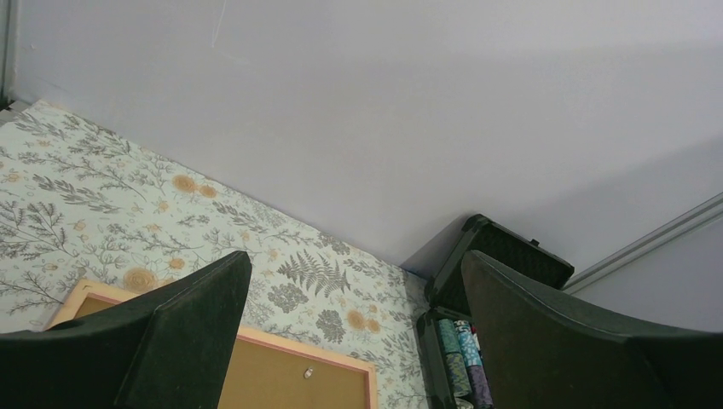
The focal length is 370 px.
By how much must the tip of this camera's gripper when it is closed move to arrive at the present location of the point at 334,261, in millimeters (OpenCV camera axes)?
(-55, 87, 589)

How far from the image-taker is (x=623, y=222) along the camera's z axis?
800 millimetres

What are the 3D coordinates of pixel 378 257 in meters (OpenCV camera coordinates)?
(0.036, 0.113, 0.838)

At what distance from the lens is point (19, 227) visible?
1.432 feet

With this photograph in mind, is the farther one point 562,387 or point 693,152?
point 693,152

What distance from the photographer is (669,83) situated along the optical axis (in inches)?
22.91

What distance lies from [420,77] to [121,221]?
1.597ft

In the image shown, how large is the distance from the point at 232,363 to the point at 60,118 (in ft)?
1.516

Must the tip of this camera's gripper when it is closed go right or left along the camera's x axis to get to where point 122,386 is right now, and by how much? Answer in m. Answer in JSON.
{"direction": "left", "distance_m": 0.043}

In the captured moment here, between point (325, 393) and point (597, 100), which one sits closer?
point (325, 393)

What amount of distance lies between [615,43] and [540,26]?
12.6cm

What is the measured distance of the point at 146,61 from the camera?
0.527 meters

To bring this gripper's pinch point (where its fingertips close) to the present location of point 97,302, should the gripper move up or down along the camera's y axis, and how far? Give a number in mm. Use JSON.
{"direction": "down", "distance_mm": 91}

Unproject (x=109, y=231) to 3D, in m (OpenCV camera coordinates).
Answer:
(-0.350, 0.032, 0.500)

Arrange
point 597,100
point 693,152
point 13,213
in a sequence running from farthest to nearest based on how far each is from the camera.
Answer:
point 693,152 > point 597,100 > point 13,213

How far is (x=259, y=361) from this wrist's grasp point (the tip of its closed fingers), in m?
0.434

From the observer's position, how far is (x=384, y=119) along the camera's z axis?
60.5cm

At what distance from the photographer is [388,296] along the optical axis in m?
0.770

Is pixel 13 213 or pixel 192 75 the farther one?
pixel 192 75

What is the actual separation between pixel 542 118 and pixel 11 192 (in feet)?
2.537

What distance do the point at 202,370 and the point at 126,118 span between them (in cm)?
62.1

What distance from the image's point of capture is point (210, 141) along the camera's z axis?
2.036 ft

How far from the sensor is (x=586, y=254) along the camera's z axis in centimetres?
87.0

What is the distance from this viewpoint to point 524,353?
93 millimetres

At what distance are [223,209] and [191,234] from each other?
0.087 meters

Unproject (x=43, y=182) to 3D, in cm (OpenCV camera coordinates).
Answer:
(-43.0, -3.5, 48.7)

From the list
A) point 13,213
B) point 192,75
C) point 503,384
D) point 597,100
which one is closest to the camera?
point 503,384
